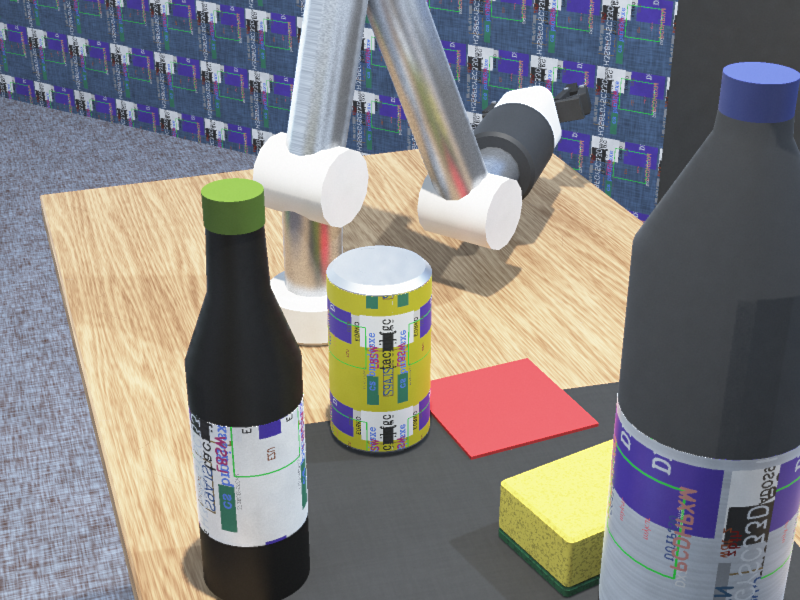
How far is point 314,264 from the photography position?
0.917 m

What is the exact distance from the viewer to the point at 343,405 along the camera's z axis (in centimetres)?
79.1

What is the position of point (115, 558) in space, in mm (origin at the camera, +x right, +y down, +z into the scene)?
(-499, 454, 2174)

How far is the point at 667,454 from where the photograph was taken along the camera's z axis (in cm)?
53.8

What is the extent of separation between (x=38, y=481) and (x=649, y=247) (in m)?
2.056

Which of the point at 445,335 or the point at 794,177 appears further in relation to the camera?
the point at 445,335

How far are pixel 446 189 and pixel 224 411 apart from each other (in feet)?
1.279

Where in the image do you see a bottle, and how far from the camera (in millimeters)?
[713, 365], 509 millimeters

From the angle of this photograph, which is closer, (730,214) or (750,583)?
(730,214)

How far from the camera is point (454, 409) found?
0.846 metres

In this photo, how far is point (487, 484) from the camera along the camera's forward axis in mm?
773

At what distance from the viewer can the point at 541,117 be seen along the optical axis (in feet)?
3.542

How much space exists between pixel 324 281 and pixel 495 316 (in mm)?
144

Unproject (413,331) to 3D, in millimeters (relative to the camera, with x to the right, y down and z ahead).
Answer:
(8, 19, 765)

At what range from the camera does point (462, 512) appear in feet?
2.454

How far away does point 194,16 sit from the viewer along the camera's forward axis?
151.52 inches

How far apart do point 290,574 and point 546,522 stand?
0.143m
